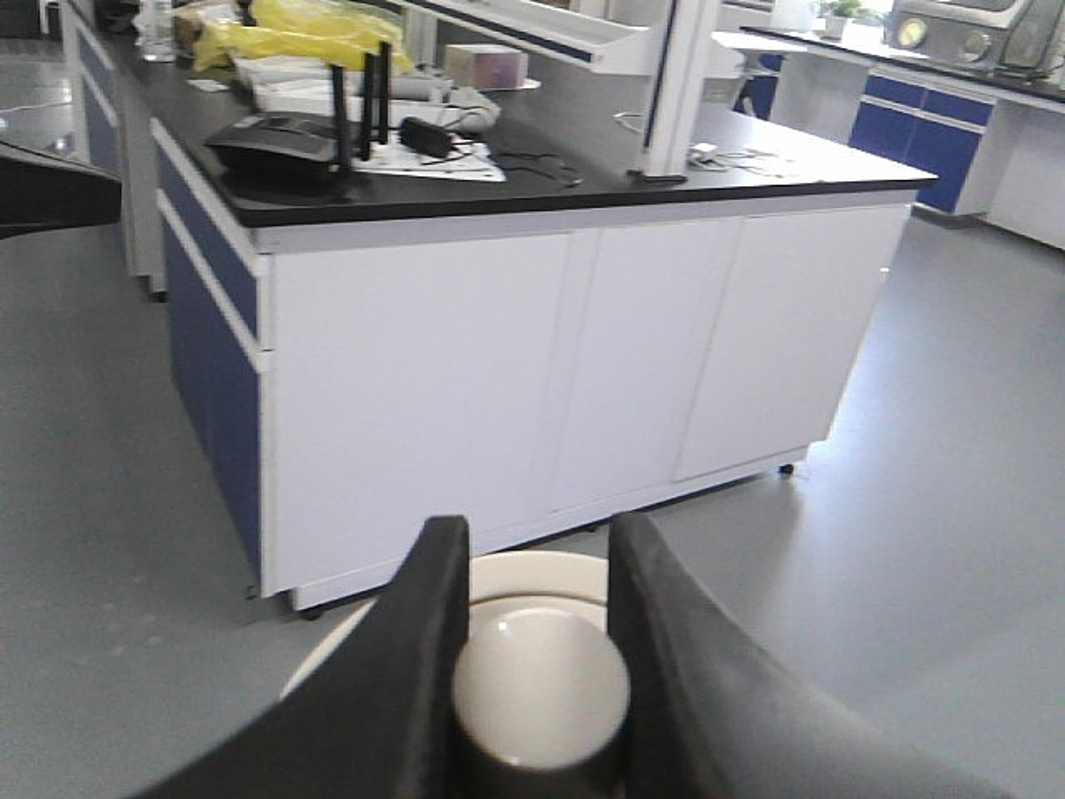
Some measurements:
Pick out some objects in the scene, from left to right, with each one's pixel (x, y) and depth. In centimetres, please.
- black router: [280, 145]; 118.0 cm
- black power adapter: [423, 137]; 140.7 cm
- cardboard box: [481, 67]; 203.0 cm
- white lab bench: [528, 357]; 146.3 cm

